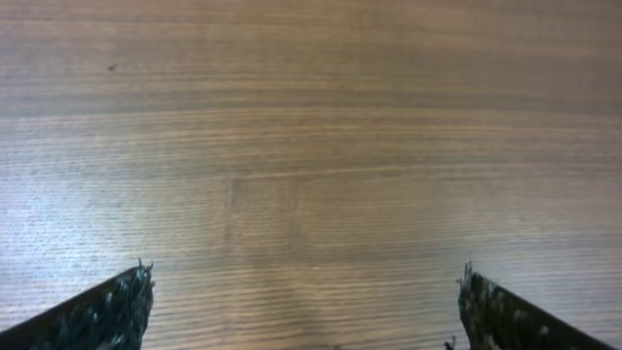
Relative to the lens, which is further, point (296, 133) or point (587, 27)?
point (587, 27)

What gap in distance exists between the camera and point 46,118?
0.186m

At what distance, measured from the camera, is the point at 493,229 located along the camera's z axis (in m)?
0.208

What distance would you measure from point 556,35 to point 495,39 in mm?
59

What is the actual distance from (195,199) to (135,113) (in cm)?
6.4

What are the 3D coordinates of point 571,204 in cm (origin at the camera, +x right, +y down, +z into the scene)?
(18.0, 2.0, 22.2)

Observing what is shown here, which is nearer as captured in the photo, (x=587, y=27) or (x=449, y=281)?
(x=449, y=281)

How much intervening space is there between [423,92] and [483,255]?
0.378 feet

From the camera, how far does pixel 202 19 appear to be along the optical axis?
0.721 ft

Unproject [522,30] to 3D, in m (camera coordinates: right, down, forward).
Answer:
(0.172, -0.118, 0.261)

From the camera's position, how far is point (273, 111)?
208 mm

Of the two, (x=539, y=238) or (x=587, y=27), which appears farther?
(x=587, y=27)

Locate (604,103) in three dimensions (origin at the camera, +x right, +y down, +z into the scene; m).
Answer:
(0.231, -0.056, 0.252)

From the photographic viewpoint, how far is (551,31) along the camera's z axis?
0.266 m

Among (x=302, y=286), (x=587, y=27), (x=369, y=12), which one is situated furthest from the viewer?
(x=587, y=27)

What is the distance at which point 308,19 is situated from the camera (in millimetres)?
233

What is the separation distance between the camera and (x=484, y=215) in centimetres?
21.0

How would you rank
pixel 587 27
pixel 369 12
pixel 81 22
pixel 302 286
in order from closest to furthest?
pixel 302 286 → pixel 81 22 → pixel 369 12 → pixel 587 27

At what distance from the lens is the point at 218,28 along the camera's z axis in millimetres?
220

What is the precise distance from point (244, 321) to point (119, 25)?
0.655 ft

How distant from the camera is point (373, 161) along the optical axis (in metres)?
0.208

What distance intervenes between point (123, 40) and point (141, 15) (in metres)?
0.022

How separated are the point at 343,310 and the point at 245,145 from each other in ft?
0.364
